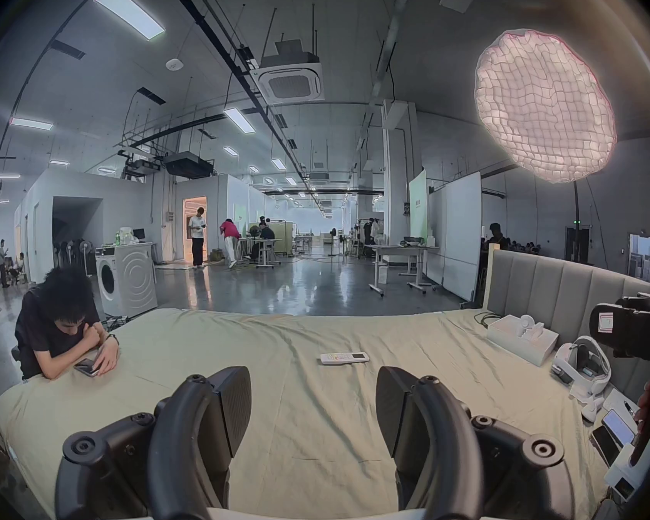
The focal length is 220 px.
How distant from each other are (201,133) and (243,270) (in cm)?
474.3

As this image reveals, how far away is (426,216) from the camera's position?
12.371 ft

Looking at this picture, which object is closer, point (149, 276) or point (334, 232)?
point (149, 276)

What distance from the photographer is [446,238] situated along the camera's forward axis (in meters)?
3.401

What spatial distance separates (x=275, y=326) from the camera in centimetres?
90.6

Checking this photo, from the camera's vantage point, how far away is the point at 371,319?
1007 millimetres

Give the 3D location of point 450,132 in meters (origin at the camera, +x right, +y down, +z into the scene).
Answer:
(4.069, -4.188, 5.625)

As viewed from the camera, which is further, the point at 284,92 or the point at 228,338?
the point at 284,92

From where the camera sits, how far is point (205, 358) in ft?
1.986

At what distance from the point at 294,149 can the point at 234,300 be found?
6.189m

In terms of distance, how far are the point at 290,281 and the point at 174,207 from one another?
569.9cm

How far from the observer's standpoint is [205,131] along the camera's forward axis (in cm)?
553.3

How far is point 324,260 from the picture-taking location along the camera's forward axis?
6440 millimetres

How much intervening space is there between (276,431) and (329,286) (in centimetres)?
340.9

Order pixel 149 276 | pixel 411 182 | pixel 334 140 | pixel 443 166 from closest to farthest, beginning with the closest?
1. pixel 149 276
2. pixel 411 182
3. pixel 443 166
4. pixel 334 140

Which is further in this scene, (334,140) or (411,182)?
(334,140)

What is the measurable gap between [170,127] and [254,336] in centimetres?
662.4

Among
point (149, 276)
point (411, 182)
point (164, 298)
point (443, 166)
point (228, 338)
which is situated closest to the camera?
point (228, 338)

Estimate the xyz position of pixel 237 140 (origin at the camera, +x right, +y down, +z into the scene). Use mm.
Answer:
(-2882, -4069, 6295)

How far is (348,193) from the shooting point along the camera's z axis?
711.3cm

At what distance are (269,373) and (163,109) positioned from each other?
20.315ft

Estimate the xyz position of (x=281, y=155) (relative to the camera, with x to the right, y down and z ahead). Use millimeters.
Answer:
(-1511, -3729, 7118)

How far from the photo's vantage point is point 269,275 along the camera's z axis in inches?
182.62
